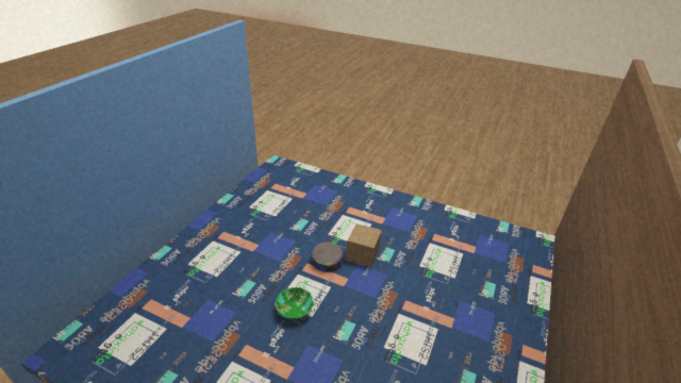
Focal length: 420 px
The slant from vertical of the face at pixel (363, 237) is 90 deg.
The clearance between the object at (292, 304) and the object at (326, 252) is 9.0 centimeters.
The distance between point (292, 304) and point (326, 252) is 16.9 centimeters.
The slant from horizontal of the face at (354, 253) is 90 deg.
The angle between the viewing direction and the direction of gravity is 54 deg.
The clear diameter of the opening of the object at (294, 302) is 8.3 centimeters.
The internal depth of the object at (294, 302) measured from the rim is 2.6 centimeters.
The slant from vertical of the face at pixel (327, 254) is 90 deg.
